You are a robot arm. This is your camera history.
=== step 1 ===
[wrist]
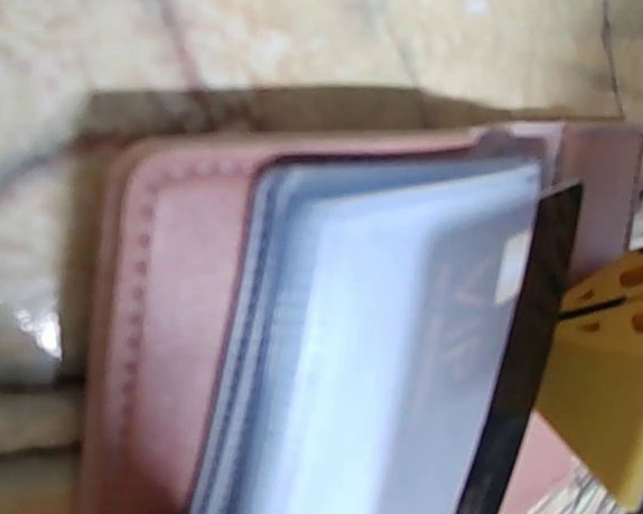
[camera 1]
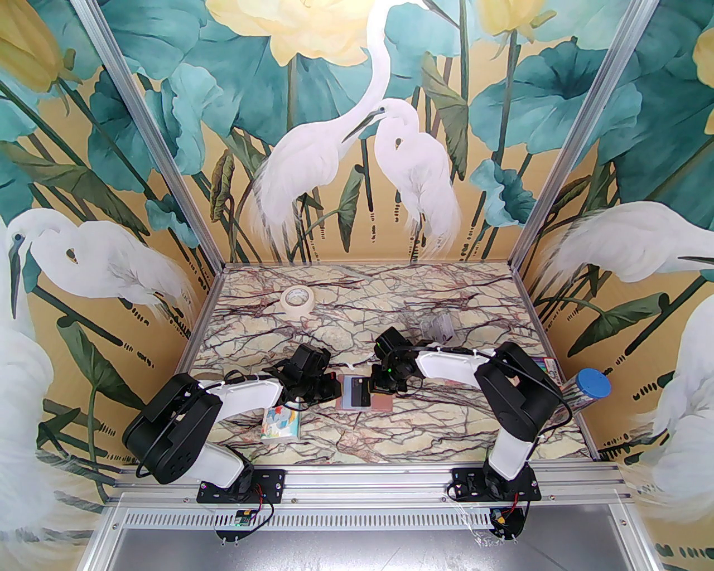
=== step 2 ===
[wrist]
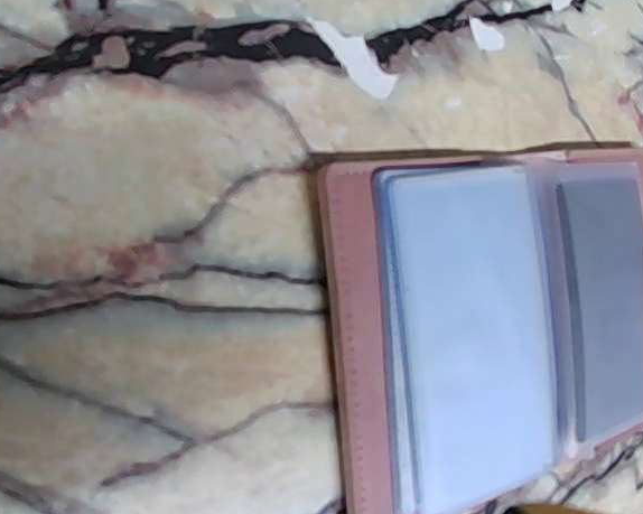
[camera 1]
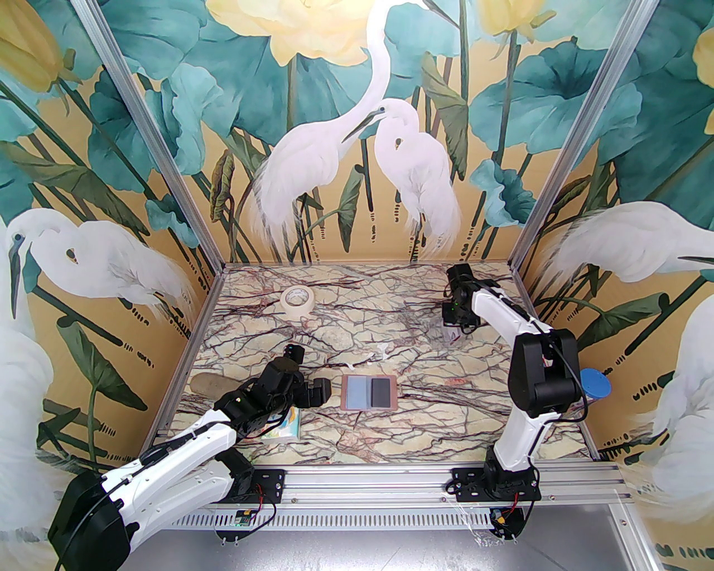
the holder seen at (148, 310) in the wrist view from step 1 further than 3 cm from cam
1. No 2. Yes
2. Yes
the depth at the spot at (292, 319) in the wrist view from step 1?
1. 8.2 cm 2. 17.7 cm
1. 8.2 cm
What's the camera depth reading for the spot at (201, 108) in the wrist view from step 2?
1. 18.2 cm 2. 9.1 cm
1. 18.2 cm
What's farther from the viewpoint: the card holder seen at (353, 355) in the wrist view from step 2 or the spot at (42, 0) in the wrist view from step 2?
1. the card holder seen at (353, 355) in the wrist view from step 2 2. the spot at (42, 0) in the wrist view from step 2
1. the card holder seen at (353, 355) in the wrist view from step 2
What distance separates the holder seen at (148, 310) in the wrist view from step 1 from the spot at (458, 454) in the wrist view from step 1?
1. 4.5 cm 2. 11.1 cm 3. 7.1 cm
3. 7.1 cm
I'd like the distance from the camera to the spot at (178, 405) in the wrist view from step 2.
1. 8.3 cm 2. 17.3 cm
2. 17.3 cm
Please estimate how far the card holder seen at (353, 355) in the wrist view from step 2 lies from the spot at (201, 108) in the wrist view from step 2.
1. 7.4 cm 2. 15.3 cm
1. 7.4 cm
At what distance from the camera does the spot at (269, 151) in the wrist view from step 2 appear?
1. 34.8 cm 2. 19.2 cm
2. 19.2 cm
